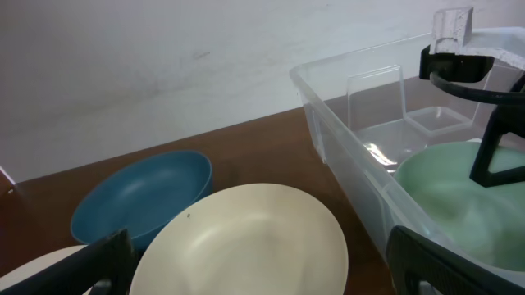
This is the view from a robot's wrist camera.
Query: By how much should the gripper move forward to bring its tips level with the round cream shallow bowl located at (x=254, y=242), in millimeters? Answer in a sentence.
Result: The round cream shallow bowl located at (x=254, y=242) lies ahead of the gripper tips, along the gripper axis, by 161 mm.
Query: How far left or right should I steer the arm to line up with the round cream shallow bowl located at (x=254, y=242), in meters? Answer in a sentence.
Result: Lining my fingers up with the round cream shallow bowl located at (x=254, y=242) takes a sideways move of 0.010 m to the left.
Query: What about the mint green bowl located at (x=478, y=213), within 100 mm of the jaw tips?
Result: no
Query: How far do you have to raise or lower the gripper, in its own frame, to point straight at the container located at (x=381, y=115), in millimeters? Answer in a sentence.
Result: The up/down move of the end effector in its own frame that lines it up with the container located at (x=381, y=115) is 82 mm down.
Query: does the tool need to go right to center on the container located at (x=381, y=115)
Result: yes
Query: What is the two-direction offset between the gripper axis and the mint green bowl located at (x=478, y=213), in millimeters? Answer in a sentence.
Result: The sideways and vertical offset from the gripper's axis to the mint green bowl located at (x=478, y=213) is 200 mm to the right and 90 mm down.
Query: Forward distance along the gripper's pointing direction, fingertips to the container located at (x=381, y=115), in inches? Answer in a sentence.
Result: Projected onto the approach axis, the distance from the fingertips to the container located at (x=381, y=115) comes to 14.9 in.
